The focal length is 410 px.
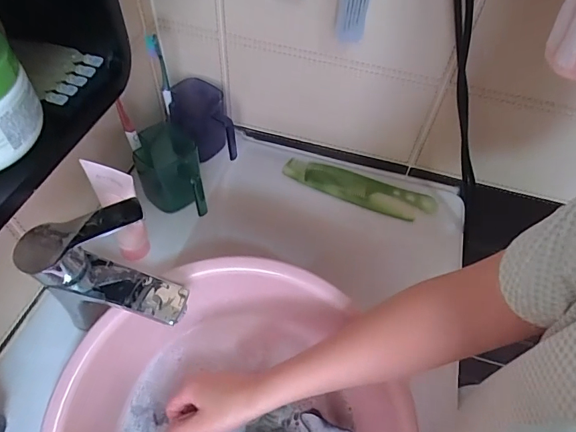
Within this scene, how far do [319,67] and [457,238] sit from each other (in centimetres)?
32.1

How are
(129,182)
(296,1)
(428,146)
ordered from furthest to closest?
(428,146) > (296,1) > (129,182)

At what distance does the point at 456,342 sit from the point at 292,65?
16.02 inches

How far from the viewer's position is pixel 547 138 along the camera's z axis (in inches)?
21.70

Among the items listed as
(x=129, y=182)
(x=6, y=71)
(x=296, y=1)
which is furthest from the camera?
(x=296, y=1)

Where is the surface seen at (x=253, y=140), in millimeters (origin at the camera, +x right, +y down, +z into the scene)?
(-58, -128, 701)

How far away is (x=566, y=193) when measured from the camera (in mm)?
607

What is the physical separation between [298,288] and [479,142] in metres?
0.339

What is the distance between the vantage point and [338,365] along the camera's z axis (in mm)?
378

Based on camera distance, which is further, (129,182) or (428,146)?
(428,146)

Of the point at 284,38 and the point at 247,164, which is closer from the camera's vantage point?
the point at 284,38

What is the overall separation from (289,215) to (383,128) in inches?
7.68

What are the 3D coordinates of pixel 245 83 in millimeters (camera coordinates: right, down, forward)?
(-62, -197, 614)

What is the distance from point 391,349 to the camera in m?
0.366

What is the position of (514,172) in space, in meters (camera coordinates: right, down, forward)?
(0.332, -0.063, 0.608)

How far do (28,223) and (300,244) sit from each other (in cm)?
37.4

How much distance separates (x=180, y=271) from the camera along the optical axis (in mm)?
437

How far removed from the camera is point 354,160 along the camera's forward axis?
675mm

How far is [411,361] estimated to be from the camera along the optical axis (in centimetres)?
36.5

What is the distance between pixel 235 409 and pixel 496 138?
1.565ft

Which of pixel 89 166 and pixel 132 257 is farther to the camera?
pixel 132 257

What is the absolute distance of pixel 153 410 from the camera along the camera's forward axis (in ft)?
1.621

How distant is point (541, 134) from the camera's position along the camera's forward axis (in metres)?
0.549
